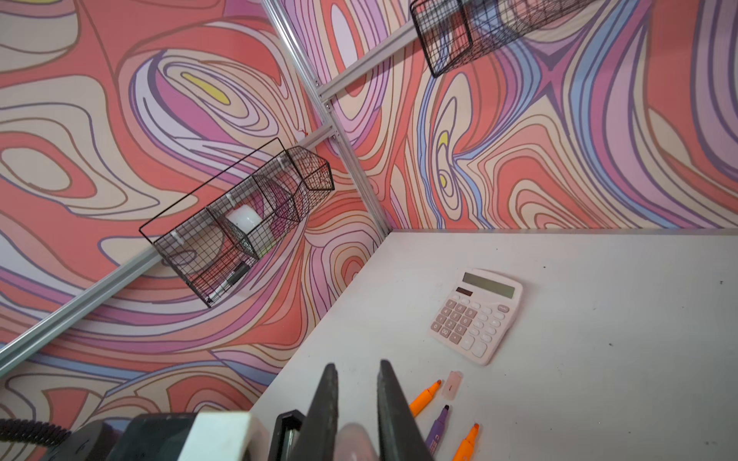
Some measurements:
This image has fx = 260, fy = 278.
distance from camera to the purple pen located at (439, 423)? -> 36.2 centimeters
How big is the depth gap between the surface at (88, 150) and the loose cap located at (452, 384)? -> 6.9 centimeters
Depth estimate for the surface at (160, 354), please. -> 53.4 centimeters
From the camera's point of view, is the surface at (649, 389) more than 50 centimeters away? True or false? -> False
